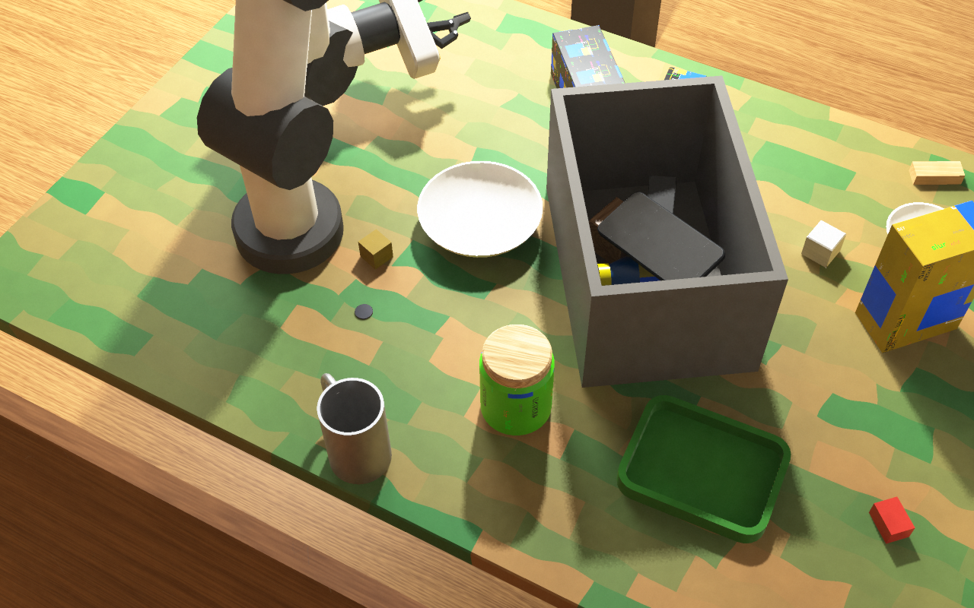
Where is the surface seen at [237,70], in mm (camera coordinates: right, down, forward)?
(-262, -245, 1215)

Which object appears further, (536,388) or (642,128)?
(642,128)

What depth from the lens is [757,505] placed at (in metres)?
1.20

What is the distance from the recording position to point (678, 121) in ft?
4.54

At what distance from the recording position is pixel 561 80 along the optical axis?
1539 mm

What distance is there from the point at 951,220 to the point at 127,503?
0.87m

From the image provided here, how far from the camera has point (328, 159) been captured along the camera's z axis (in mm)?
1505

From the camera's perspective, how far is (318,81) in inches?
56.21

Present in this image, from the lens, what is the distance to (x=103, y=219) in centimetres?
144.8

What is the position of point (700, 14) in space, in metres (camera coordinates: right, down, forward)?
(0.532, -0.722, 2.895)

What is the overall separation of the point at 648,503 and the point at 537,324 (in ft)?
0.84

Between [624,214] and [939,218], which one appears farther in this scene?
[624,214]

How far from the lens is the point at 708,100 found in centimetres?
135.9

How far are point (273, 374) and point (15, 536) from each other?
317 millimetres

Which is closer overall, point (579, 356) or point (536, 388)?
point (536, 388)

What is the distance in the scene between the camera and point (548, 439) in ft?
4.12

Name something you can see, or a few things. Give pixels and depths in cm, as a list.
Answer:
- phone (660, 240): 131.5 cm
- coin (364, 311): 135.7 cm

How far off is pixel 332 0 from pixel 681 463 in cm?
87.9
